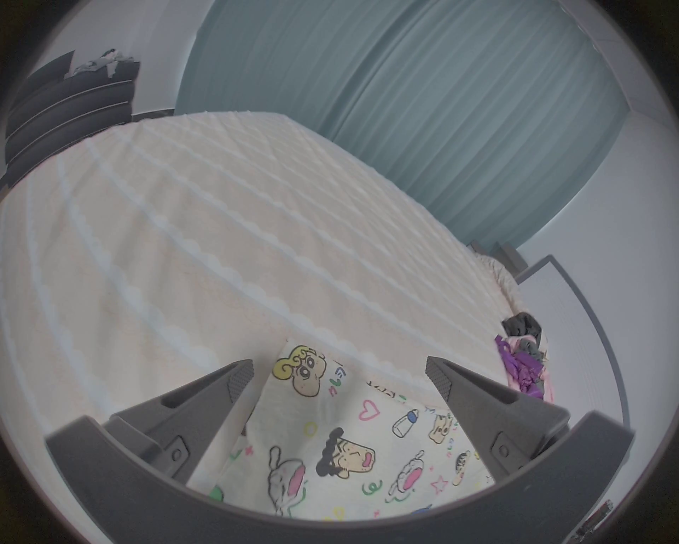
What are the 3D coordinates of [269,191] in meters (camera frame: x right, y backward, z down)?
(-0.119, -0.289, -0.139)

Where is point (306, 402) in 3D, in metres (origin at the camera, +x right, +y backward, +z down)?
(-0.027, -0.131, 0.106)

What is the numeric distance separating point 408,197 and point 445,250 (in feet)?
1.243

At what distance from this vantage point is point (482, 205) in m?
1.071

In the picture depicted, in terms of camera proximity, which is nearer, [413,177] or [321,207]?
[321,207]

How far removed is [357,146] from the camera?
104.4 centimetres

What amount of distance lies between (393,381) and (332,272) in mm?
158

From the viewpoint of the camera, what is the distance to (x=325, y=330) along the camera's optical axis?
0.189 metres

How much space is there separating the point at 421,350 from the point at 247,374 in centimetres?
24.0

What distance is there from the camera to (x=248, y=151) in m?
0.346

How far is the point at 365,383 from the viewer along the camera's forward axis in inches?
6.69

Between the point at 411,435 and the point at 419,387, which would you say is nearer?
the point at 411,435

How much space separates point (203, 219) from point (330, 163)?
19.59 inches

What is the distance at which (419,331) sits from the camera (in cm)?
27.0

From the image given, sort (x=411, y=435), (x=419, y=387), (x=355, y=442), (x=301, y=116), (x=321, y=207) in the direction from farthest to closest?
(x=301, y=116) → (x=321, y=207) → (x=419, y=387) → (x=411, y=435) → (x=355, y=442)

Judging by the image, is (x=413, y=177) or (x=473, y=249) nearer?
(x=413, y=177)

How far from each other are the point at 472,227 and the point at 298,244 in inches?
57.80

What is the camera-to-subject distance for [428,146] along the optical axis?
37.10 inches

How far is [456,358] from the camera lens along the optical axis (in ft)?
0.914

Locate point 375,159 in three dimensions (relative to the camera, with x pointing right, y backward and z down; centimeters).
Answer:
(23.8, -107.6, -73.6)

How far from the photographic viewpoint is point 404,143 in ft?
3.187

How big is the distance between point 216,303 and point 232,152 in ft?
1.125

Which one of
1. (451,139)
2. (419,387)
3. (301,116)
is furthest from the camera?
(301,116)
